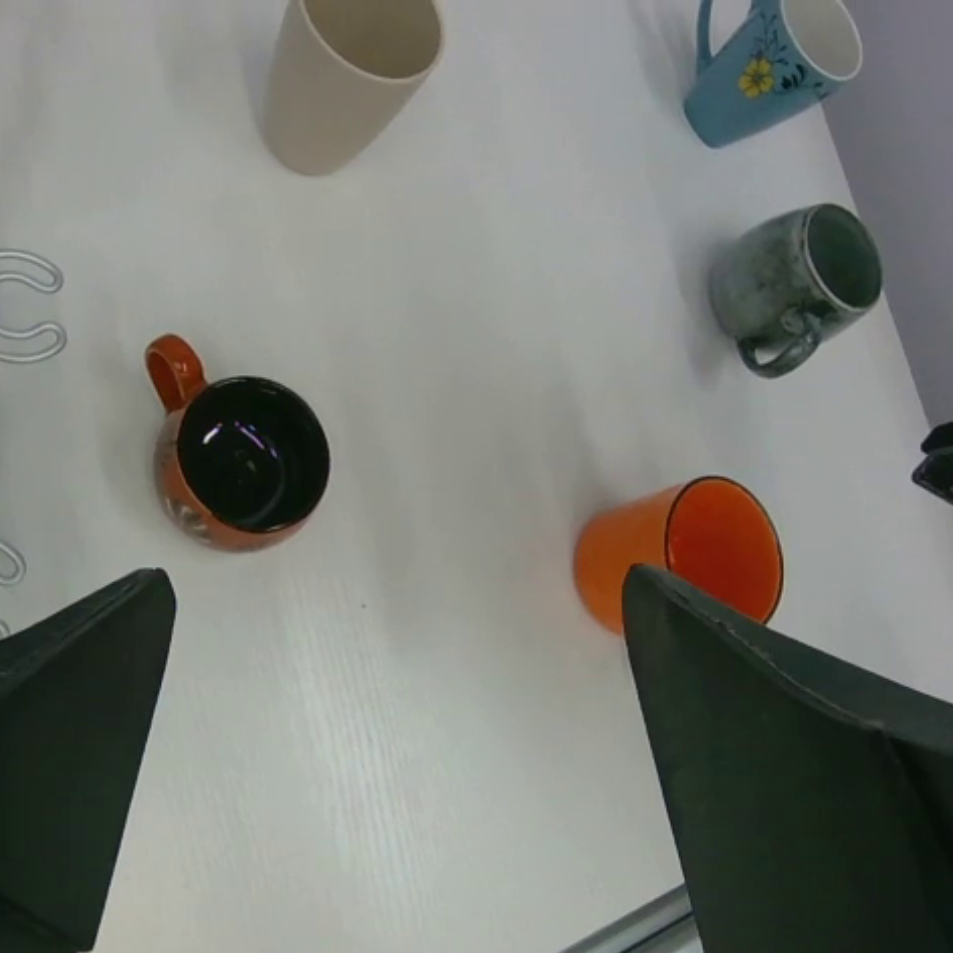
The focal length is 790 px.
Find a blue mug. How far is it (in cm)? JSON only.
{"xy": [794, 51], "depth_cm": 53.0}
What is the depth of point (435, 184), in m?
0.51
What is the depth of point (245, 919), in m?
0.37
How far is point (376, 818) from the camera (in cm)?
40.5
